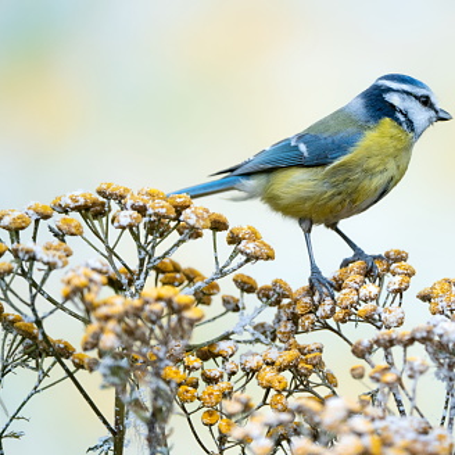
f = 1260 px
From the viewpoint of this photo, the point at (330, 187) is 0.454 meters away.
Seen from the camera, the blue tit lies at a depth of 0.455 meters.
The depth at the point at (253, 185) is 0.471 meters.
The depth at the point at (0, 224) is 0.325 meters.
Looking through the camera, the point at (160, 221) is about 0.332 meters away.
